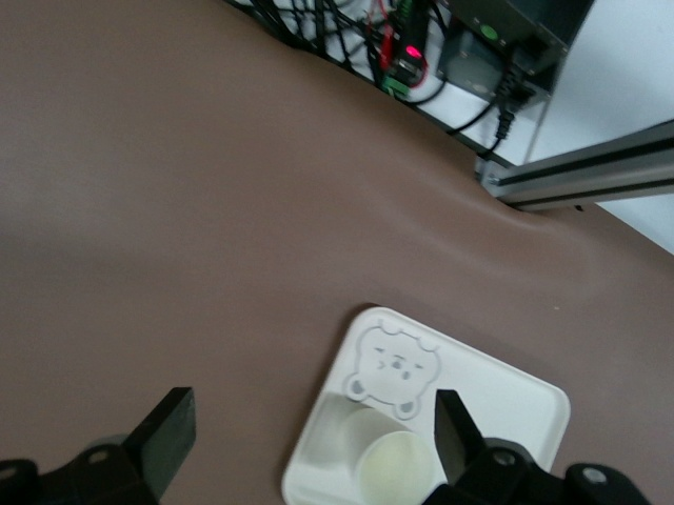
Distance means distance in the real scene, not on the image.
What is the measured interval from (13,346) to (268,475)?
0.255 meters

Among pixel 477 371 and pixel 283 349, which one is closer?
pixel 283 349

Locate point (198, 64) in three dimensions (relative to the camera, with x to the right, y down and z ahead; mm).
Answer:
(-132, -180, 378)

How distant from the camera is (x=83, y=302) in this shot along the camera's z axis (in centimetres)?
35.4

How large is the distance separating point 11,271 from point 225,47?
0.273 meters

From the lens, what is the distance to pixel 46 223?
0.345 meters

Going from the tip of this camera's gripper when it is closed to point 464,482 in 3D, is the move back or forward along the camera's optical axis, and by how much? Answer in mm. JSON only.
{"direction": "back", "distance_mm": 68}

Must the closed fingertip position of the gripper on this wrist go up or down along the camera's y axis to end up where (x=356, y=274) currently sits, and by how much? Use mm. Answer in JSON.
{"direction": "up", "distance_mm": 45}

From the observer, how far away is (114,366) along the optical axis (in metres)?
0.362

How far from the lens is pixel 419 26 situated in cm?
42.6

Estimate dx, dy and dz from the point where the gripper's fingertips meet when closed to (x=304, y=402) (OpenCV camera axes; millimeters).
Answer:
(-25, 85, 247)

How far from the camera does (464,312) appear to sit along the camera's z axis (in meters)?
0.462

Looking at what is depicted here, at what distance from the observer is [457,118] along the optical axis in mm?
463

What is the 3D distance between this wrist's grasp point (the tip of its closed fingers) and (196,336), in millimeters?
251

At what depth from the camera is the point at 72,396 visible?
352 millimetres

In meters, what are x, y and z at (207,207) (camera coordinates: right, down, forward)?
(-0.124, -0.046, 0.383)

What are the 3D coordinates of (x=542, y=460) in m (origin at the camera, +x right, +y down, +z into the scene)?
(0.243, 0.244, 0.486)

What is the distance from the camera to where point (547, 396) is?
48.9 cm

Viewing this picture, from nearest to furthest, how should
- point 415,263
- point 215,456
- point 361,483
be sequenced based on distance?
1. point 361,483
2. point 215,456
3. point 415,263

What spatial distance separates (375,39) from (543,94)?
0.188 metres

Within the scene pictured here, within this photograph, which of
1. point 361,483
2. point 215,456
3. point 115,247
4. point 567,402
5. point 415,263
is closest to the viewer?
point 361,483

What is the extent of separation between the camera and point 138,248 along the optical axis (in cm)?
36.6

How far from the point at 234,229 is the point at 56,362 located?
19.0cm

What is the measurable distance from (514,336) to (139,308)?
0.406 m

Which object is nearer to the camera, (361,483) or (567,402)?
(361,483)

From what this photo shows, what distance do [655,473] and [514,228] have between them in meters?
0.400
